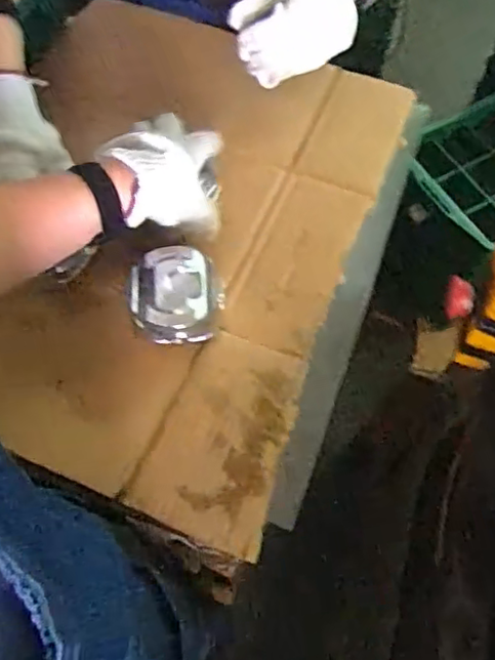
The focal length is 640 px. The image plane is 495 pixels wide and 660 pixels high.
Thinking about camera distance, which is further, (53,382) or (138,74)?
(138,74)

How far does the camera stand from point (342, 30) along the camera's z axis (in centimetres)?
64.6

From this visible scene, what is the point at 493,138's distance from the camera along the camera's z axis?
144.1 centimetres

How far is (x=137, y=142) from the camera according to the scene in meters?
0.547

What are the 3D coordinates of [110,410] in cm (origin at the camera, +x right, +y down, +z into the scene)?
(-13.0, 7.6, 61.4)

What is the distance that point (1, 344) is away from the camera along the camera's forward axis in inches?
23.36

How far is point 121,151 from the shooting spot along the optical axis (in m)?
0.528

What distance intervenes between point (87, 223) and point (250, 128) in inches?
15.12

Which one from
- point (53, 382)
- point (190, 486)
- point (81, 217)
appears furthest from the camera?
point (53, 382)

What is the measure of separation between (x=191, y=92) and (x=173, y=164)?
1.034ft

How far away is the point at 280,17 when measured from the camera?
61.9 centimetres

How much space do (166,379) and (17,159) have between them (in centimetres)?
24.1

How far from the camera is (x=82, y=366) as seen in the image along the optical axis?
0.617 m

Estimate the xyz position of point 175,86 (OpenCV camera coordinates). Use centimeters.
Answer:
(-9.3, -31.5, 80.5)

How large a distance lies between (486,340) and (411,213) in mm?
863

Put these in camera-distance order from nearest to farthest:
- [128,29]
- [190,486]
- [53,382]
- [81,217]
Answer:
[81,217] → [190,486] → [53,382] → [128,29]

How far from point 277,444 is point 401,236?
3.143ft

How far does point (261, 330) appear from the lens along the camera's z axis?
0.609 meters

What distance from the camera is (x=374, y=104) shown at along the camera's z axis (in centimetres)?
76.5

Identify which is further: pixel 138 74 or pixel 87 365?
pixel 138 74

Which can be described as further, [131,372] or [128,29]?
[128,29]

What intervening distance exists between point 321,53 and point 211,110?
0.205 meters

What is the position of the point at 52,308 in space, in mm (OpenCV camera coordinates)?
(-186, -20, 614)
